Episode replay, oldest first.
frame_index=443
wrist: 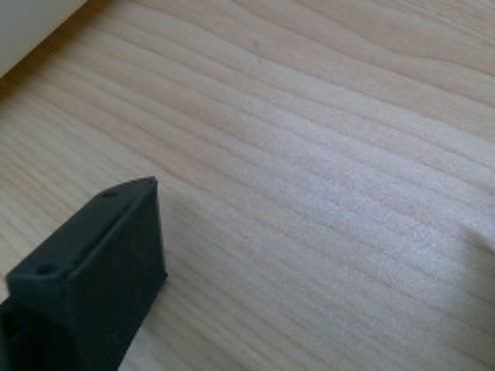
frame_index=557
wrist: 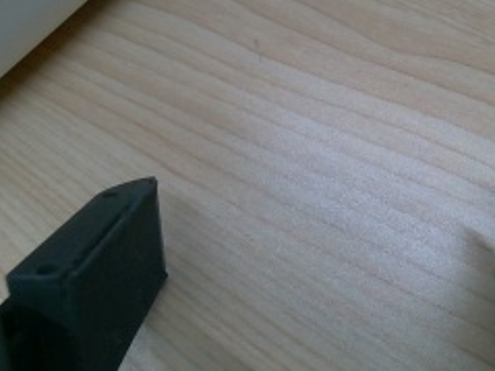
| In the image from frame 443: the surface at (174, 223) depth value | 4.6 inches. |
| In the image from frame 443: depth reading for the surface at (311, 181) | 4.6 inches. |
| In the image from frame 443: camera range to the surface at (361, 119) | 4.9 inches. |
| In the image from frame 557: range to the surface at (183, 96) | 5.3 inches. |
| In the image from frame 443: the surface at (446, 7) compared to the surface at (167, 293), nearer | The surface at (167, 293). |
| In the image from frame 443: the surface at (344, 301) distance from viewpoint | 4.0 inches. |
